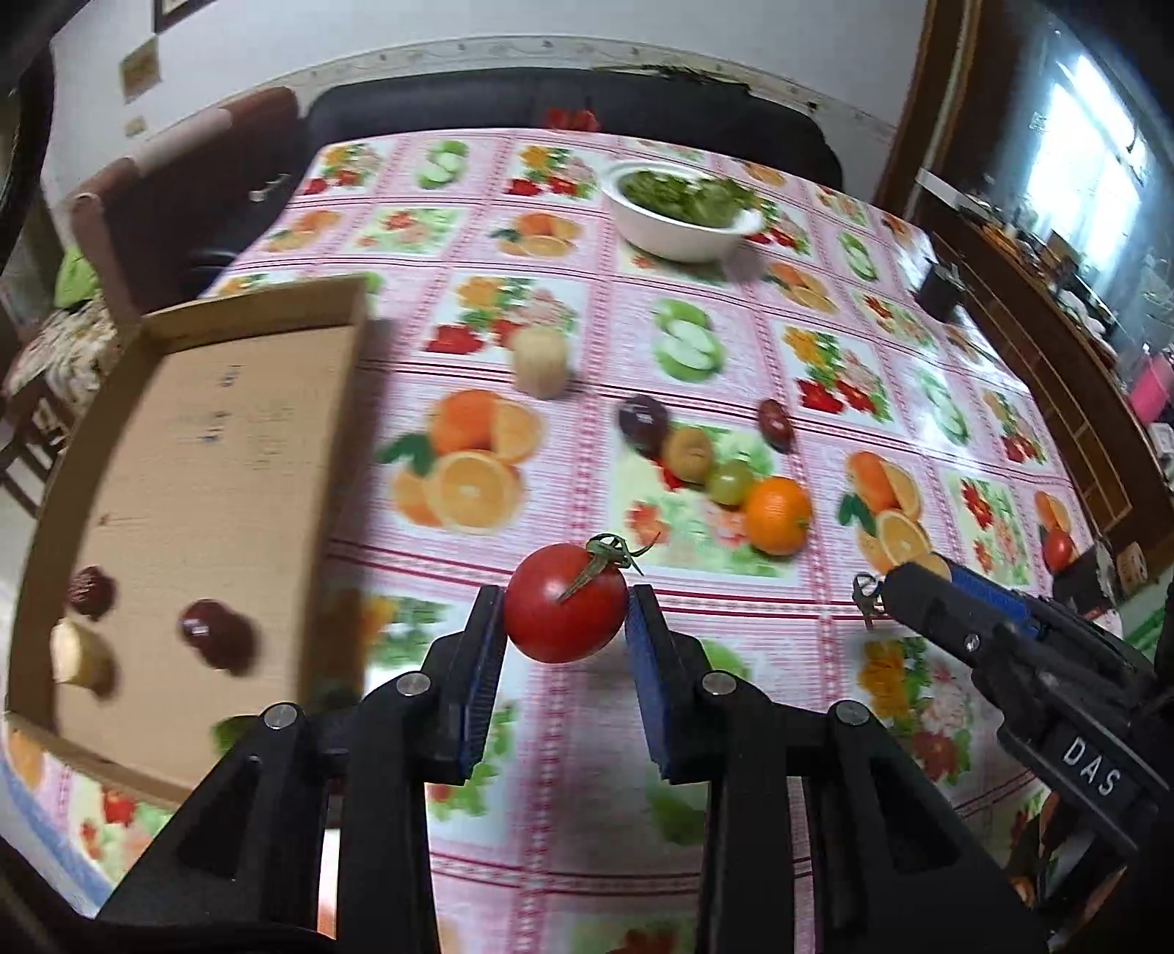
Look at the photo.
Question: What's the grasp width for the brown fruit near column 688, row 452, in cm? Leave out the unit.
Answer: 2.5

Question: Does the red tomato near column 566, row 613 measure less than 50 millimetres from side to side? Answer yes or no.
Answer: yes

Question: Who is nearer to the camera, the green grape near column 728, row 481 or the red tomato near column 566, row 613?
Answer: red tomato

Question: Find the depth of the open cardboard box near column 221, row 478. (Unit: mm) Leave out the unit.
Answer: 192

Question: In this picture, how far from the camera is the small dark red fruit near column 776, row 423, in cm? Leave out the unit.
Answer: 23.3

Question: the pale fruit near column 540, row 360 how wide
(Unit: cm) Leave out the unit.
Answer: 3.2

